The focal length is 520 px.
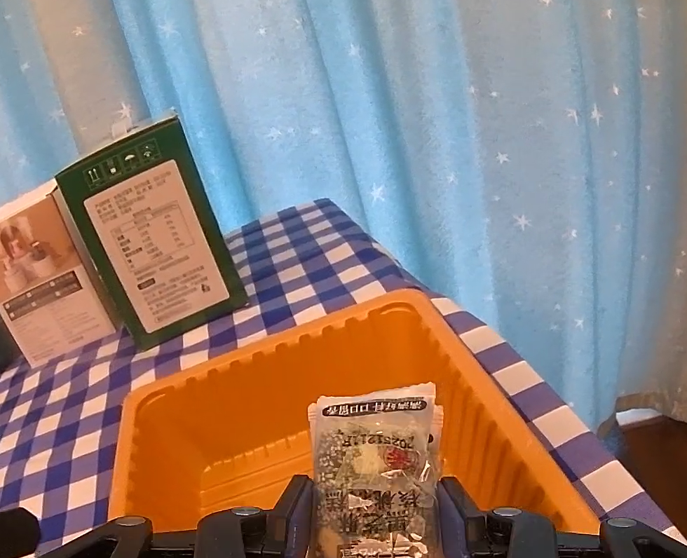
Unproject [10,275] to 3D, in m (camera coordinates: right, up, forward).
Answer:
(-0.387, 0.019, 0.526)

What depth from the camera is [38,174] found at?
80.4 cm

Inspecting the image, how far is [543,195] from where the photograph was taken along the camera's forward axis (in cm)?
79.4

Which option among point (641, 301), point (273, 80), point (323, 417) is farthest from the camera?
point (641, 301)

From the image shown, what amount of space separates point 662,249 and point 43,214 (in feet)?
3.375

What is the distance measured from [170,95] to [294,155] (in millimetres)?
230

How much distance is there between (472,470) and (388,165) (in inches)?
25.11

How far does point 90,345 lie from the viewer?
568 mm

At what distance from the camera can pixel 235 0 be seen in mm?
646

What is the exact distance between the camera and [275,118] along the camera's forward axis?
0.735 m

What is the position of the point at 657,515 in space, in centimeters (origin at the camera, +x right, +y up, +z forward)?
(16.4, -11.8, 21.8)

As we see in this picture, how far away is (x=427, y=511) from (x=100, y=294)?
541 millimetres

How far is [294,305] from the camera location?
50.3 centimetres

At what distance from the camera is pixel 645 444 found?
108.0 cm

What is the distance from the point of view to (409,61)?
72.5 centimetres

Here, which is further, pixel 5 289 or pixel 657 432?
pixel 657 432

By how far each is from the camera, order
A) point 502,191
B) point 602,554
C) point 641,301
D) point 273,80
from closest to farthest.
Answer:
point 602,554, point 273,80, point 502,191, point 641,301

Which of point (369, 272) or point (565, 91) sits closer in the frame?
point (369, 272)

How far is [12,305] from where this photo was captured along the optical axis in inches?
21.28

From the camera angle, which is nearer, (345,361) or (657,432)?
(345,361)

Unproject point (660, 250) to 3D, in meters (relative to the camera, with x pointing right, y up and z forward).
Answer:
(0.616, 0.077, 0.902)

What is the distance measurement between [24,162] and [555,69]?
2.840ft

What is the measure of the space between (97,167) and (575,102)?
652 millimetres
